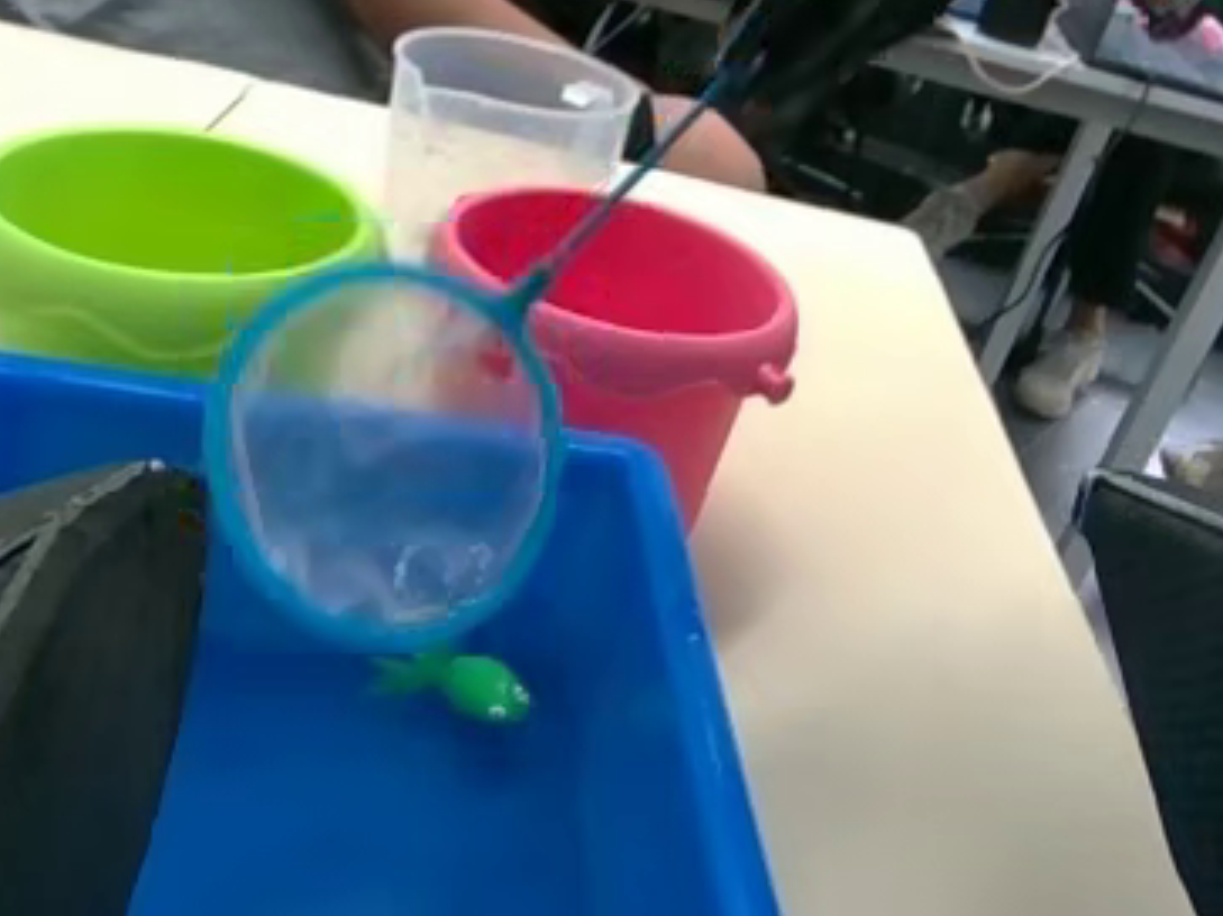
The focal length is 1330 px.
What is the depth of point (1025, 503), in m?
0.51
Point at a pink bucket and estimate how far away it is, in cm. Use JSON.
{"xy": [672, 351], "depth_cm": 32.0}
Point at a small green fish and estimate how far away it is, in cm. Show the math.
Position in the image: (480, 688)
Edge pixels: (377, 681), (528, 693)
Size in the image = √((528 - 377)² + (693 - 681)²) = 151 px
Actual size ≈ 3.8 cm
Distance from the camera = focal length · actual size / size in the image = 1330 · 3.8 / 151 = 33.5 cm
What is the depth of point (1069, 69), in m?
1.22
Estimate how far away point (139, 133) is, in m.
0.39
